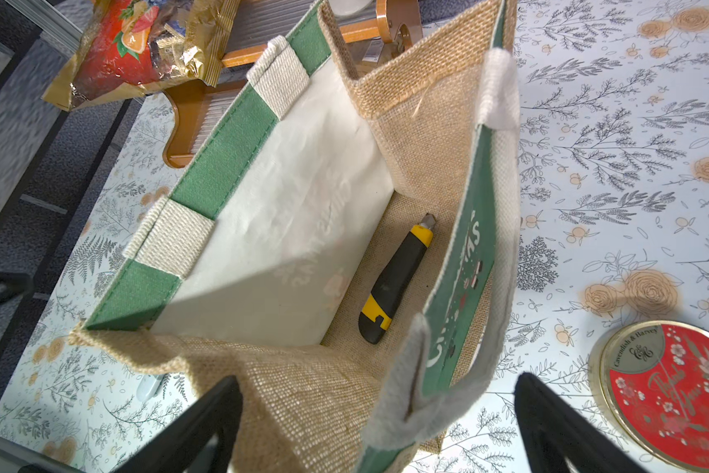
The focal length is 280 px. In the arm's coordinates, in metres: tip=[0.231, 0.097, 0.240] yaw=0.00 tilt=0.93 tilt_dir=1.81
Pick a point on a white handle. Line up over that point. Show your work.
White handle: at (407, 389)
Spot straight below the gripper: (376, 390)
Error right in the picture: about 0.011 m
Error up in the picture: about 0.000 m
Picture right, in the arm's axes = (cos(yaw), sin(yaw)) = (cos(0.00), sin(0.00)) = (1.000, 0.000)
Picture up, in the arm's axes = (-sin(yaw), cos(yaw)) = (0.000, 1.000)
Move = error right * picture right + error up * picture up = 0.011 * (1.000, 0.000) + 0.000 * (0.000, 1.000) = (0.011, 0.000) m
Target = tip + move = (0.231, 0.097) + (0.011, 0.000) = (0.242, 0.097) m
Length of the move = sqrt(0.011^2 + 0.000^2) = 0.011 m
Lined up before moving (within 0.02 m)? 0.011 < 0.02, so yes
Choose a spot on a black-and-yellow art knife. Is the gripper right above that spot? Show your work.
Black-and-yellow art knife: at (396, 277)
Spot straight below the gripper: (376, 390)
Error right in the picture: about -0.045 m, ignoring height (the point only appears right of the landing spot because of the viewpoint)
Error up in the picture: about 0.101 m
Picture right, in the arm's axes = (cos(yaw), sin(yaw)) = (cos(0.00), sin(0.00)) = (1.000, 0.000)
Picture up, in the arm's axes = (-sin(yaw), cos(yaw)) = (0.000, 1.000)
Move = error right * picture right + error up * picture up = -0.045 * (1.000, 0.000) + 0.101 * (0.000, 1.000) = (-0.045, 0.101) m
Target = tip + move = (0.231, 0.097) + (-0.045, 0.101) = (0.186, 0.198) m
Length of the move = sqrt((-0.045)^2 + 0.101^2) = 0.111 m
Lined up (within 0.02 m)? 0.111 >= 0.02, so no
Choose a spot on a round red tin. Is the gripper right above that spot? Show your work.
Round red tin: at (682, 393)
Spot straight below the gripper: (376, 390)
Error right in the picture: about 0.184 m
Error up in the picture: about -0.009 m
Picture right, in the arm's axes = (cos(yaw), sin(yaw)) = (cos(0.00), sin(0.00)) = (1.000, 0.000)
Picture up, in the arm's axes = (-sin(yaw), cos(yaw)) = (0.000, 1.000)
Move = error right * picture right + error up * picture up = 0.184 * (1.000, 0.000) + (-0.009) * (0.000, 1.000) = (0.184, -0.009) m
Target = tip + move = (0.231, 0.097) + (0.184, -0.009) = (0.415, 0.088) m
Length of the move = sqrt(0.184^2 + (-0.009)^2) = 0.184 m
Lined up (within 0.02 m)? 0.184 >= 0.02, so no
